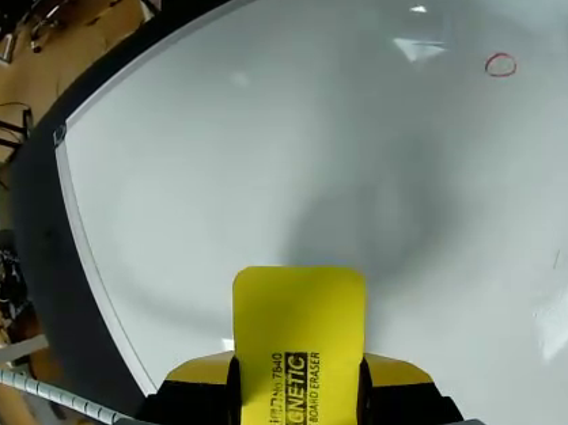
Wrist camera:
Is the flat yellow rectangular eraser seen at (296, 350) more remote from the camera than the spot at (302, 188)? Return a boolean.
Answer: False
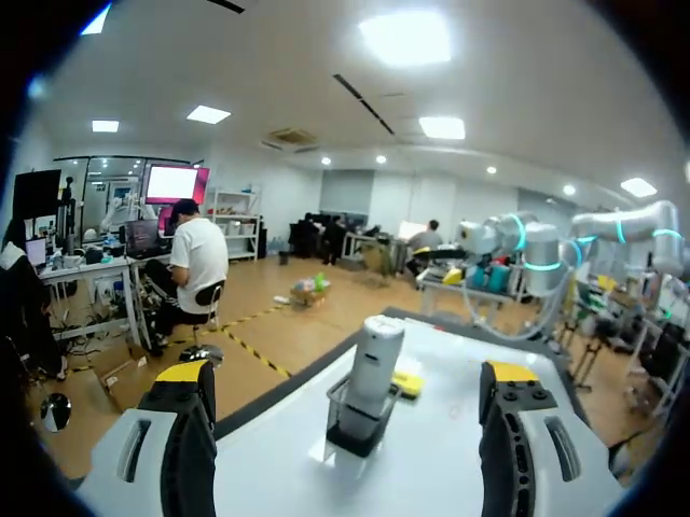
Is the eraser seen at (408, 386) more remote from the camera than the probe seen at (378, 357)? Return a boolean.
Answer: True
